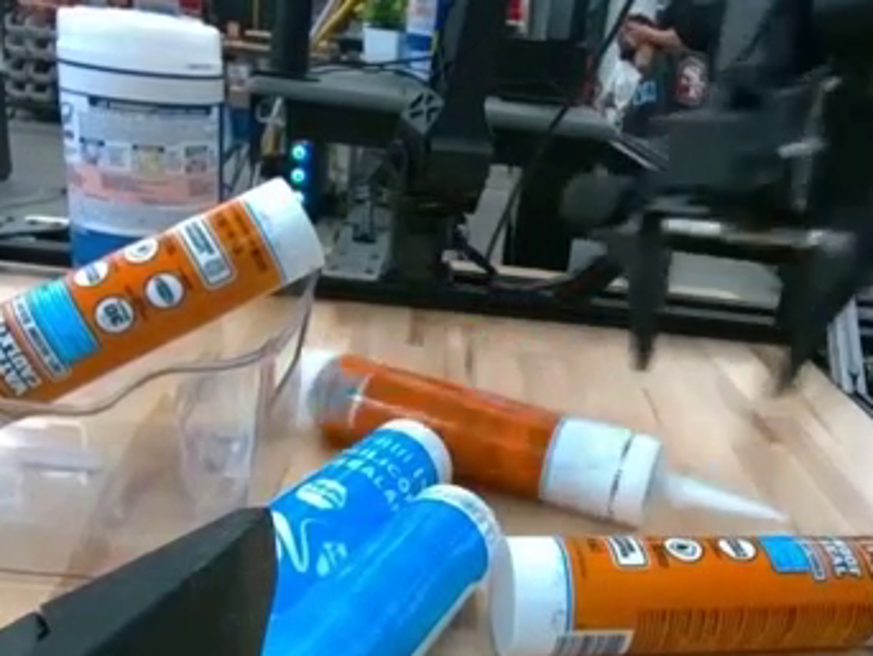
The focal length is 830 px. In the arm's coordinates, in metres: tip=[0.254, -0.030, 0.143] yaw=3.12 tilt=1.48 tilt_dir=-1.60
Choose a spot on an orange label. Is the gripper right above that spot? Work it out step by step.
Orange label: at (672, 593)
Going straight down, the gripper lands: below the picture
Offset right in the picture ~ 0.069 m
Offset up in the picture ~ 0.170 m
Picture right, in the arm's axes = (cos(yaw), sin(yaw)) = (cos(3.12), sin(3.12)) = (-1.000, 0.022)
Picture up, in the arm's axes = (-sin(yaw), cos(yaw)) = (-0.022, -1.000)
Move = offset right * picture right + offset up * picture up = 0.069 * (-1.000, 0.022) + 0.170 * (-0.022, -1.000) = (-0.073, -0.168) m
New position = tip + move = (0.254, -0.030) + (-0.073, -0.168) = (0.181, -0.198) m
Length of the move = sqrt((-0.073)**2 + (-0.168)**2) = 0.183 m
Lined up (within 0.02 m)? 0.183 >= 0.02, so no
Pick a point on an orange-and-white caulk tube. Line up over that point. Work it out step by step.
Orange-and-white caulk tube: at (570, 460)
Going straight down, the gripper lands: below the picture
Offset right in the picture ~ 0.037 m
Offset up in the picture ~ 0.284 m
Picture right, in the arm's axes = (cos(yaw), sin(yaw)) = (cos(3.12), sin(3.12)) = (-1.000, 0.022)
Picture up, in the arm's axes = (-sin(yaw), cos(yaw)) = (-0.022, -1.000)
Move = offset right * picture right + offset up * picture up = 0.037 * (-1.000, 0.022) + 0.284 * (-0.022, -1.000) = (-0.043, -0.283) m
New position = tip + move = (0.254, -0.030) + (-0.043, -0.283) = (0.211, -0.313) m
Length of the move = sqrt((-0.043)**2 + (-0.283)**2) = 0.286 m
Lined up already (within 0.02 m)? 0.286 >= 0.02, so no
